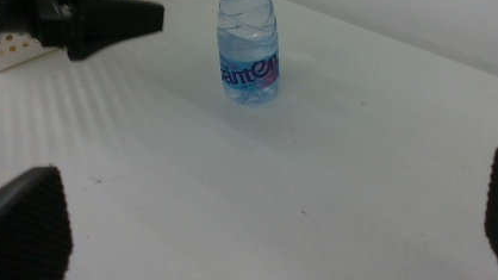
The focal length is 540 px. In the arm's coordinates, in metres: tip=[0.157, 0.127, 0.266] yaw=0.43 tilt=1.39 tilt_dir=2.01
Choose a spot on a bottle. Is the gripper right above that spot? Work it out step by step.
Bottle: at (248, 30)
Where the gripper would land: below the image
Offset right in the image ≈ -0.020 m
Offset up in the image ≈ 0.402 m
Image right, in the arm's axes = (cos(yaw), sin(yaw)) = (cos(0.43), sin(0.43)) = (0.909, 0.417)
Image up, in the arm's axes = (-sin(yaw), cos(yaw)) = (-0.417, 0.909)
Move = offset right × image right + offset up × image up = -0.020 × (0.909, 0.417) + 0.402 × (-0.417, 0.909) = (-0.186, 0.357) m
Goal = tip + move = (0.157, 0.127) + (-0.186, 0.357) = (-0.029, 0.484) m
Distance to move = √((-0.186)² + 0.357²) = 0.403 m
Lined up (within 0.02 m)? 0.403 ≥ 0.02, so no
